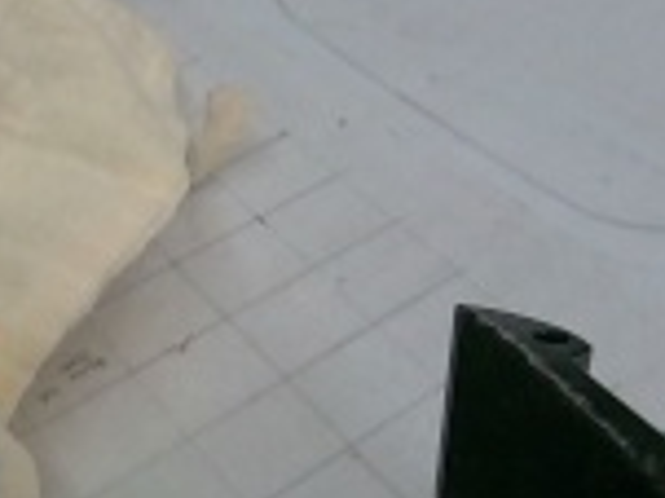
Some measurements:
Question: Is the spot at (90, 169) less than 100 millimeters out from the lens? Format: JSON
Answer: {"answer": false}

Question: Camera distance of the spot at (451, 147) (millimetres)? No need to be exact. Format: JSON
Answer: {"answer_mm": 244}

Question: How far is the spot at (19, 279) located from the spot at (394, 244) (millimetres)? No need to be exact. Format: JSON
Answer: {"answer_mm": 86}

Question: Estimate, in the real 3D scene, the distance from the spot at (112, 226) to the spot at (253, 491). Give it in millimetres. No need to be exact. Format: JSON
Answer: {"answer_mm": 56}

